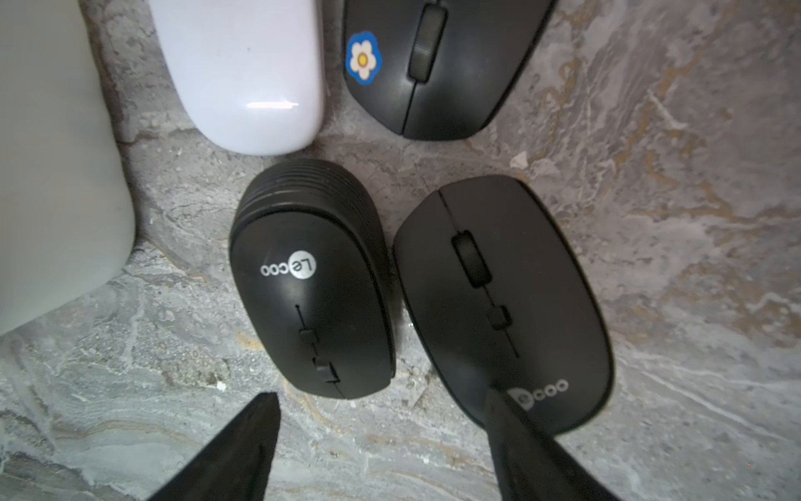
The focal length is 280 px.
How far apart sideways are the gripper tips and the flower sticker, and in what direction?

0.3 inches left.

How far apart sideways are the gripper tips and the black mouse at <502, 305>, and in what direction?

1.5 inches right.

Please estimate how far the black mouse at <502, 305> lies ahead of the gripper tips along its pointing axis.

0.5 inches.

distance from camera to the flower sticker?

3.4 inches.

